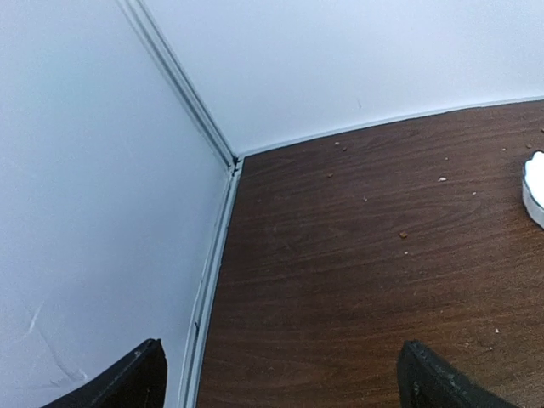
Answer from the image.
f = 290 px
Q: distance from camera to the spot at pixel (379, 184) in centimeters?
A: about 42.9 cm
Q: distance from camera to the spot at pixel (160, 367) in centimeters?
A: about 8.9 cm
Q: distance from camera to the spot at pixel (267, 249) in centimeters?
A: about 43.0 cm
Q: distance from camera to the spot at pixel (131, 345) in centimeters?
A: about 30.2 cm
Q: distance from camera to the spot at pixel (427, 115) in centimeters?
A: about 49.0 cm
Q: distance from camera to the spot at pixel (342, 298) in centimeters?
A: about 33.6 cm
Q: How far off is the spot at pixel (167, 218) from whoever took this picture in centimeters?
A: about 42.6 cm
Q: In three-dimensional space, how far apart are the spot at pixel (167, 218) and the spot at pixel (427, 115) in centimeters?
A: about 51.2 cm
